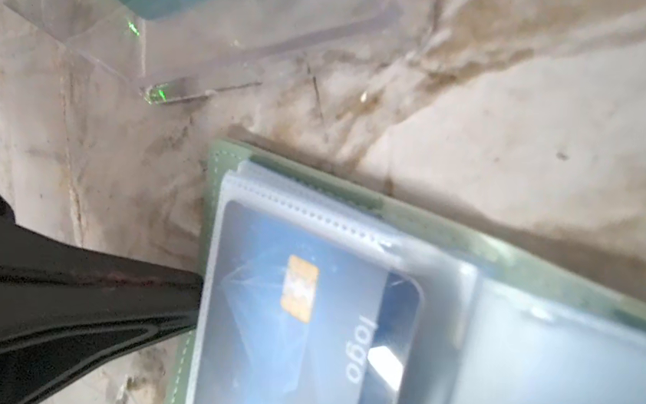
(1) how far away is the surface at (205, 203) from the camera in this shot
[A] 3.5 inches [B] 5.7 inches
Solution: B
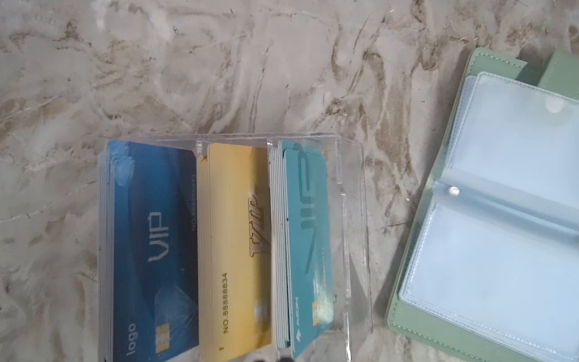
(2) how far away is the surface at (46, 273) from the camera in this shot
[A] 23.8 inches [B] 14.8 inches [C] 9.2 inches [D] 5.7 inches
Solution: C
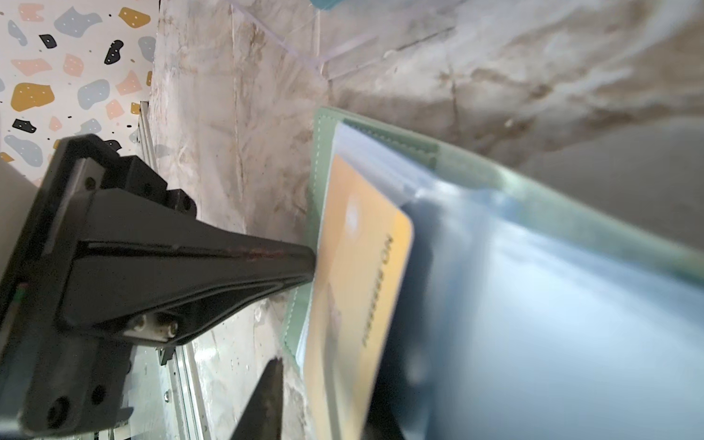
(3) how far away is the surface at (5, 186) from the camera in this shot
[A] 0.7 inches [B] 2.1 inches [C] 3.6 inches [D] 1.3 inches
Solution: C
